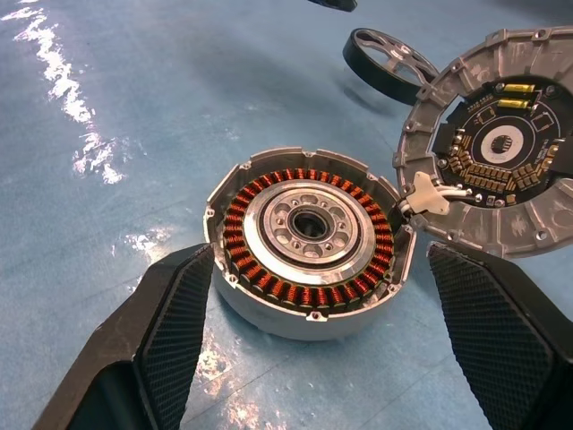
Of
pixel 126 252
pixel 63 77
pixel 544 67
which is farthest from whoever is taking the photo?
pixel 63 77

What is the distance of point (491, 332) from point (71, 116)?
0.268 meters

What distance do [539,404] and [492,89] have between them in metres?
0.141

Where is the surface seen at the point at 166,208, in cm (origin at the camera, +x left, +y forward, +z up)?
(6.6, 20.2, 0.5)

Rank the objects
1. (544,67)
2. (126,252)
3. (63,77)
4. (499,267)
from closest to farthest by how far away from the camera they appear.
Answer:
(499,267) < (544,67) < (126,252) < (63,77)

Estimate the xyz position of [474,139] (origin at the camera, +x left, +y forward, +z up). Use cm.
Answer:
(-8.7, 15.9, 3.5)

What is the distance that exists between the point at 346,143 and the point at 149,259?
0.156m

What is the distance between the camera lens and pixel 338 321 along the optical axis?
0.139 metres

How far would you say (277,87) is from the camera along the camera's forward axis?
11.42 inches

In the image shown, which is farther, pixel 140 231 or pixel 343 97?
pixel 343 97

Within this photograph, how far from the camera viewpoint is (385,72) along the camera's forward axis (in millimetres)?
275

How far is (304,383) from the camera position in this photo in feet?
0.505

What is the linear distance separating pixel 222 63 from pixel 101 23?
12.5 cm

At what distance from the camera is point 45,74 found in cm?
26.5

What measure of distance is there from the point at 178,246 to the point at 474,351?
0.484 ft

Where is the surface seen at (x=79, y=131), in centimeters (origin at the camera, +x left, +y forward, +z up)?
(13.5, 23.3, 5.7)

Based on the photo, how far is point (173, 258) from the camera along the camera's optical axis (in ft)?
0.278

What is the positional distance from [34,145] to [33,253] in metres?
0.084

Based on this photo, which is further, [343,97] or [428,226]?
[343,97]

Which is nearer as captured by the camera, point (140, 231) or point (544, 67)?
point (544, 67)

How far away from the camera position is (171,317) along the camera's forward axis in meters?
0.070

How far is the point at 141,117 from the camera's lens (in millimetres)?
247

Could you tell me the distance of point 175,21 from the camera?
0.340 m
